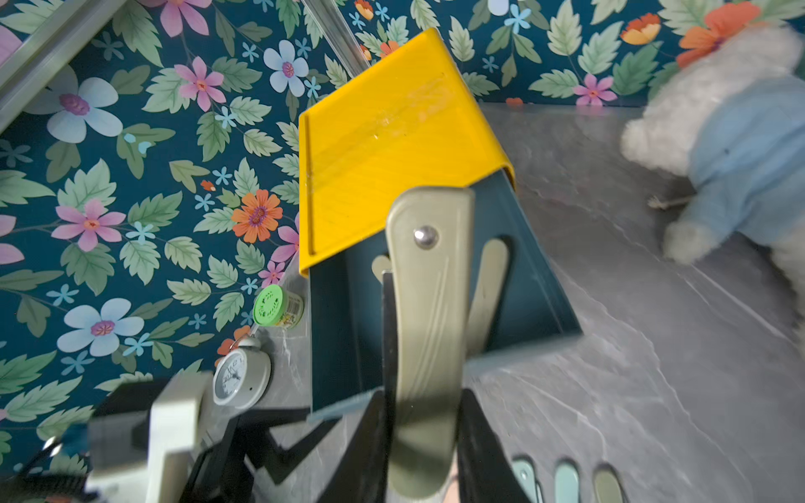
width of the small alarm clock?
Somewhere near 0.094 metres.
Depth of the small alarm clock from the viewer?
The depth is 0.463 metres.
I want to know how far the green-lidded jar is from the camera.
It's roughly 0.475 metres from the lens.
